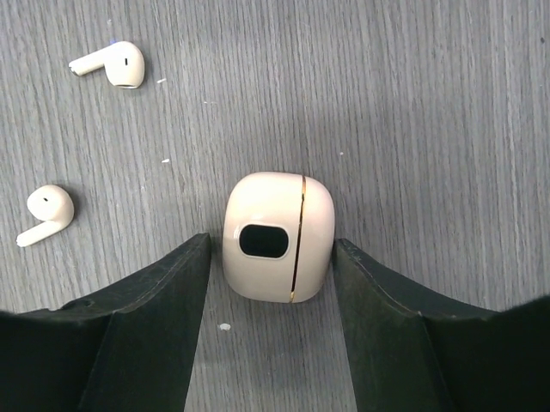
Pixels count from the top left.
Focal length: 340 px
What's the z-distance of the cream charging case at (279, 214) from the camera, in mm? 128mm
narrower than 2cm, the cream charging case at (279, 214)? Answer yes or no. no
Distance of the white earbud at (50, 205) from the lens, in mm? 136mm
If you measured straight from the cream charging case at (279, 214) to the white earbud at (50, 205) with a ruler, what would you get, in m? 0.09m
